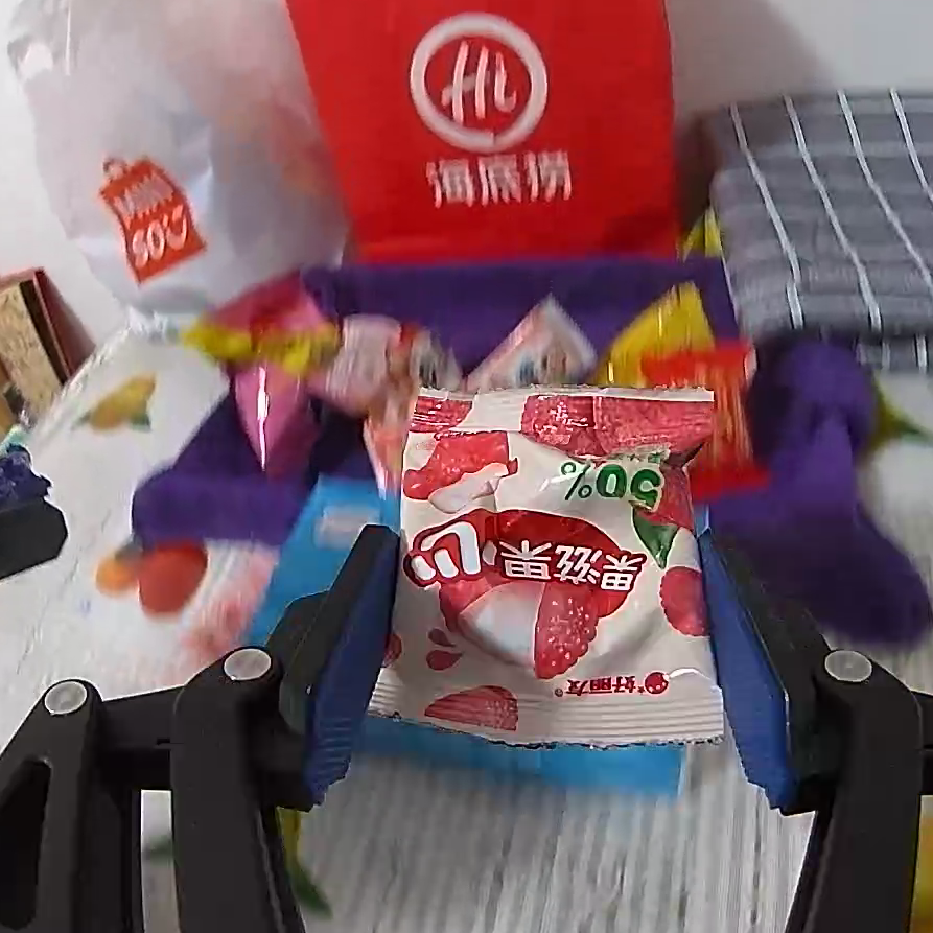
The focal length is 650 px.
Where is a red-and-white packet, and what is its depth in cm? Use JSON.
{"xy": [549, 586], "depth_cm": 10.2}
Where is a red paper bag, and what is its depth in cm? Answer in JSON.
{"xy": [485, 44], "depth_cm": 33.7}
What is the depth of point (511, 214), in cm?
41.1
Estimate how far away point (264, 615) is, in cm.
20.2
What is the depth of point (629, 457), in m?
0.114
